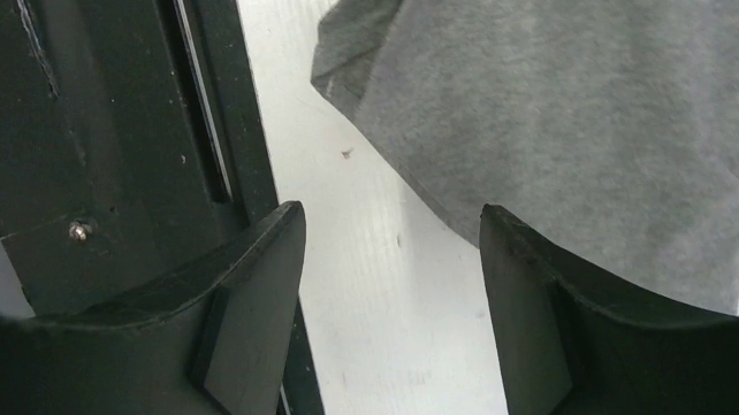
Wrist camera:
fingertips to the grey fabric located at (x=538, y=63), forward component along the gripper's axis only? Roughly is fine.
roughly 8 centimeters

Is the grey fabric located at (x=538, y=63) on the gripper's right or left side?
right

